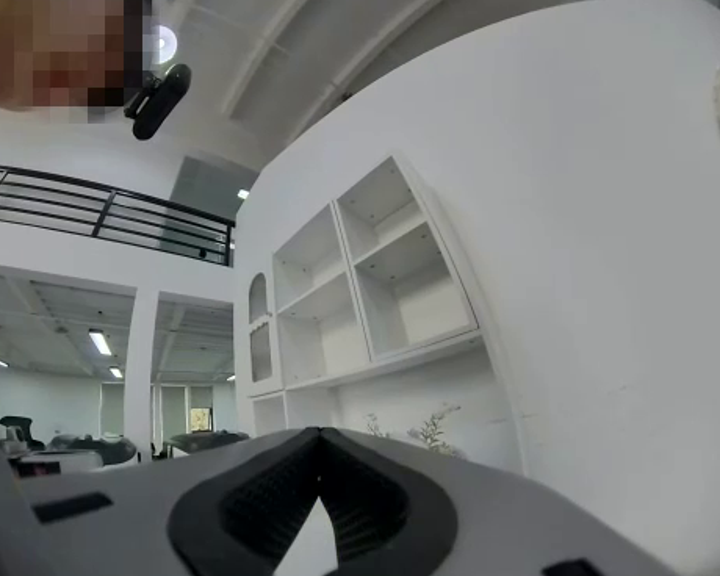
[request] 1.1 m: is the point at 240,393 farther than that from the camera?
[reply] yes
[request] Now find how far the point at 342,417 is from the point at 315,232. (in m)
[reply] 0.838 m
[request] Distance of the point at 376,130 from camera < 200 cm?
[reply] yes
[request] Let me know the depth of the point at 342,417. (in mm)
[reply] 962 mm.
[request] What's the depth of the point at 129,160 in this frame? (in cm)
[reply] Estimated at 219.2 cm.
